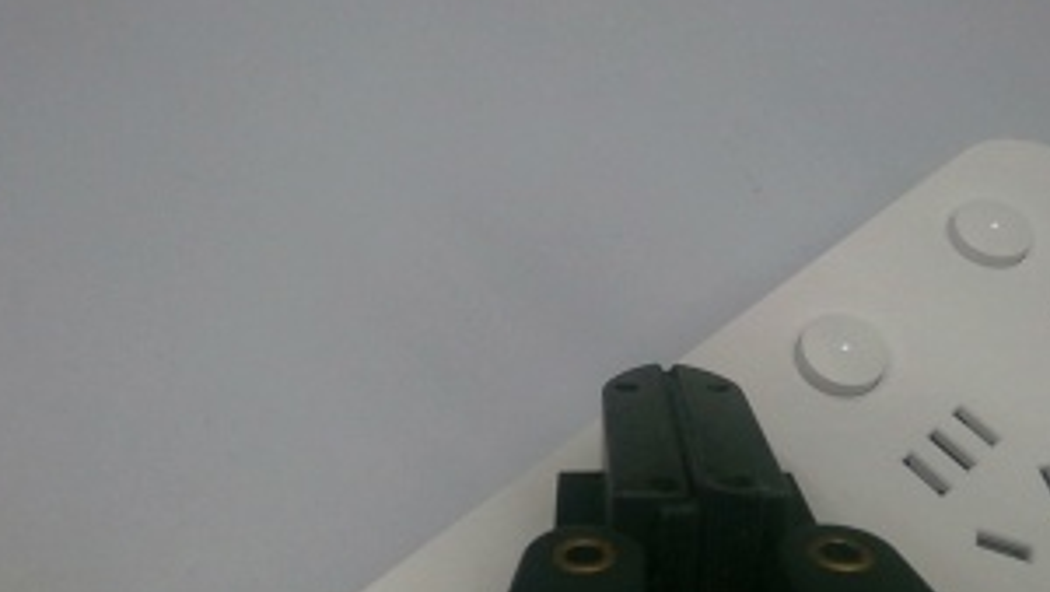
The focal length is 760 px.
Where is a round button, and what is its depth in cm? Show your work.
Pixel: (841, 352)
Endpoints: (799, 334), (884, 376)
Span in the image = √((884 - 799)² + (376 - 334)²) = 95 px
True span ≈ 1.5 cm
Distance = focal length · true span / span in the image = 760 · 1.5 / 95 = 12.0 cm
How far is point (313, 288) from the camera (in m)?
0.171
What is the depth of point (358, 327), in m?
0.166
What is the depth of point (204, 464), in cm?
14.8
